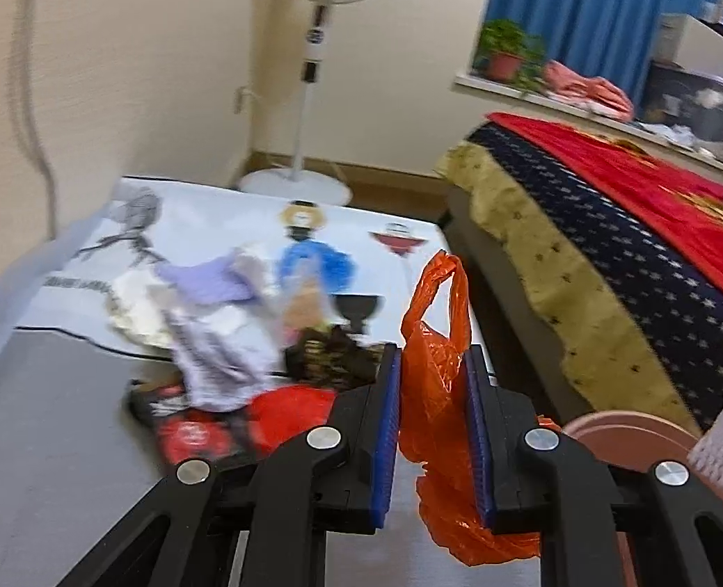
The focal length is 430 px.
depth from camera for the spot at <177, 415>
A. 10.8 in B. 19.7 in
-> A
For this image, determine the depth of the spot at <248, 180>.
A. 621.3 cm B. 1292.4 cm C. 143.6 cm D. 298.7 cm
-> C
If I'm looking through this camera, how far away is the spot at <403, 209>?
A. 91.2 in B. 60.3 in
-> B
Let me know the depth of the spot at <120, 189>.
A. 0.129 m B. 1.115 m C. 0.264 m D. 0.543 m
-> D
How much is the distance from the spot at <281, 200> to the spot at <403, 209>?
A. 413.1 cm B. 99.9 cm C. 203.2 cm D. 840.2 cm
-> B
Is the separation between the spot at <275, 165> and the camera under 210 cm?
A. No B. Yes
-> B
